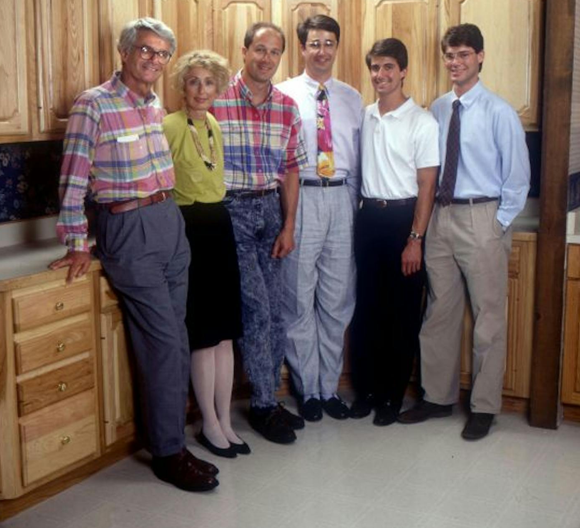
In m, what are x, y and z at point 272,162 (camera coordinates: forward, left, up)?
(3.51, 0.07, 0.39)

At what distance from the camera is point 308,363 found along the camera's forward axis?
384 cm

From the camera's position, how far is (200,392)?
340 centimetres

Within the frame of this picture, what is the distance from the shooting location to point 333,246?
3.75 m

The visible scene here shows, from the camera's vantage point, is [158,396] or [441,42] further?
[441,42]

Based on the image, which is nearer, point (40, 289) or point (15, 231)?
point (40, 289)

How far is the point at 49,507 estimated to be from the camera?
3003 millimetres

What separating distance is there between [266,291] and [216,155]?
591mm

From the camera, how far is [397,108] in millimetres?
3632

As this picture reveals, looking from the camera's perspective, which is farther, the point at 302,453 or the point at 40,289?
the point at 302,453

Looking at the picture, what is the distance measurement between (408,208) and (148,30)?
125 centimetres

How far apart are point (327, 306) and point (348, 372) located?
497 millimetres

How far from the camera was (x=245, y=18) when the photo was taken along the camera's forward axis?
395cm

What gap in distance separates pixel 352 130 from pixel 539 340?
114 centimetres

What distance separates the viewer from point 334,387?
12.8ft

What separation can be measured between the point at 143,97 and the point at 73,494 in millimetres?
1356

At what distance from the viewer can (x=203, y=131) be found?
3.25 meters

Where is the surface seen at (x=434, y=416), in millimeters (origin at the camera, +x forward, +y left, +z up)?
(3819, -599, -632)

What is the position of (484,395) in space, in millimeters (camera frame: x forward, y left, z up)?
(3671, -776, -525)

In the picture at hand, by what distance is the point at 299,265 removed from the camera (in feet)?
12.2

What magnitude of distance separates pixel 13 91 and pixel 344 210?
4.54ft
